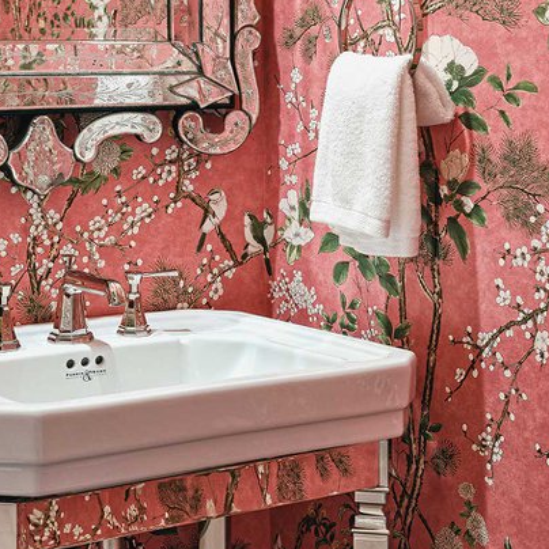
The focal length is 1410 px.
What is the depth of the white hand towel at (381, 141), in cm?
191.7
